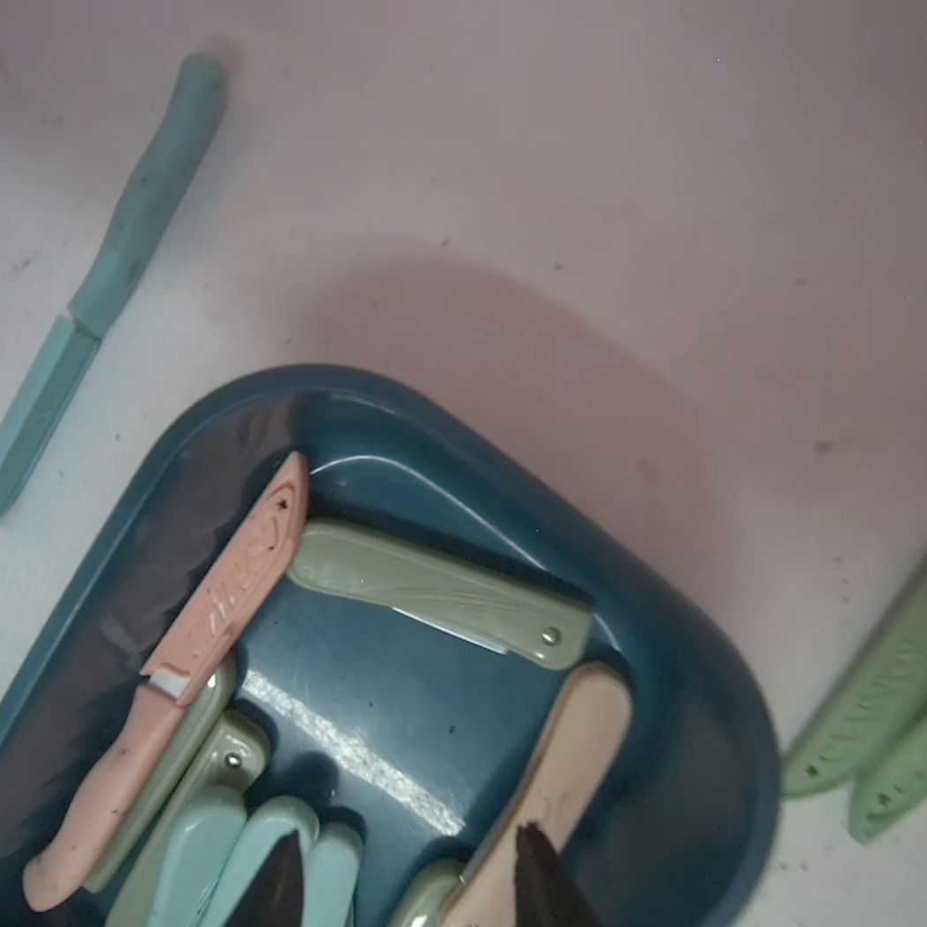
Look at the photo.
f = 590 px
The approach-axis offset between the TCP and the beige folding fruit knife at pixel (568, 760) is 7 centimeters.
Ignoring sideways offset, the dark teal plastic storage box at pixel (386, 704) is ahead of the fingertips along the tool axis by 10 centimeters.
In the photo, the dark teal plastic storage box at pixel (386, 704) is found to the left of the gripper.
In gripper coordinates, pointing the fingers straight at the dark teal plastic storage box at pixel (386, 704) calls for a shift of 1 centimeter to the left and 6 centimeters down.
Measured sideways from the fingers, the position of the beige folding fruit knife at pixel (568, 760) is 4 centimeters to the right.
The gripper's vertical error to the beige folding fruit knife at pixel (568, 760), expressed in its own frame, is 6 centimeters down.
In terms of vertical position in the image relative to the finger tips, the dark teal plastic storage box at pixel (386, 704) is further up.
